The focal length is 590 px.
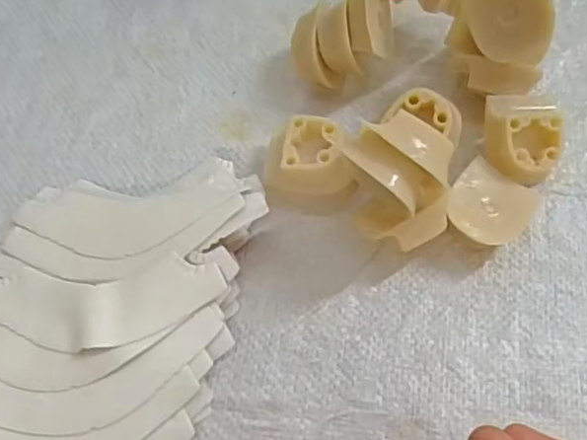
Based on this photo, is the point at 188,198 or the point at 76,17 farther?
the point at 76,17

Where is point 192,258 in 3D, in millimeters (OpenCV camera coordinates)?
(-46, 18, 275)

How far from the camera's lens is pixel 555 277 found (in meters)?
0.29

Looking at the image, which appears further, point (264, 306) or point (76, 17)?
point (76, 17)

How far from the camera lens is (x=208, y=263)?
0.899 feet

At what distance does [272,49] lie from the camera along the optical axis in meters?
0.35

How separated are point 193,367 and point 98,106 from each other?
165mm

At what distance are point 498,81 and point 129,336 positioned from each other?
0.22 metres

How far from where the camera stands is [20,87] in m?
0.35

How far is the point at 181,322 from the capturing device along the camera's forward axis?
10.57 inches

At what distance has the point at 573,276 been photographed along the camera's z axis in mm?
286

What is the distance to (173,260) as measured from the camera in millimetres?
274

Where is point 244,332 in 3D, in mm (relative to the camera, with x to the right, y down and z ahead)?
(-23, 53, 279)

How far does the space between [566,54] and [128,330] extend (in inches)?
11.37

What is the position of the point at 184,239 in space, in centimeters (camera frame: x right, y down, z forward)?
(-5.0, 0.9, 27.7)

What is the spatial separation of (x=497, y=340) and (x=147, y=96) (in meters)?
0.23

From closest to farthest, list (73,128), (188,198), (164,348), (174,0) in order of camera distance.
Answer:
(164,348) → (188,198) → (73,128) → (174,0)

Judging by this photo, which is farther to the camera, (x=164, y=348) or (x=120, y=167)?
(x=120, y=167)

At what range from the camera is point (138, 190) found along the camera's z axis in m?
0.32

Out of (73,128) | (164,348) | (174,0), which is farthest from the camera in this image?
(174,0)

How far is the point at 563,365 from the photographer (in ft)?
0.88

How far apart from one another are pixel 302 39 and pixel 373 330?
157 millimetres
